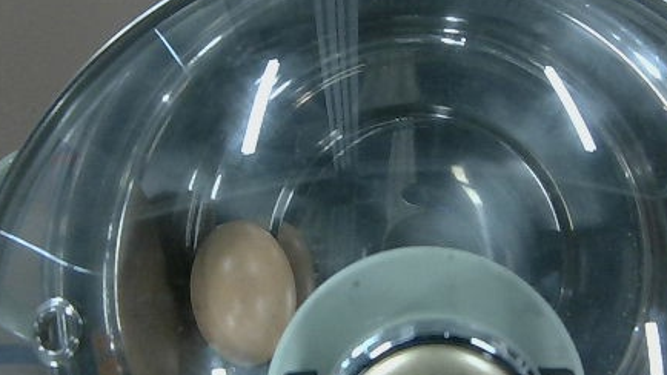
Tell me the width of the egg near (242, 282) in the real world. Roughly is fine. about 4 centimeters
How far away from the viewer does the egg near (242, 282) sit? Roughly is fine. about 27 centimeters
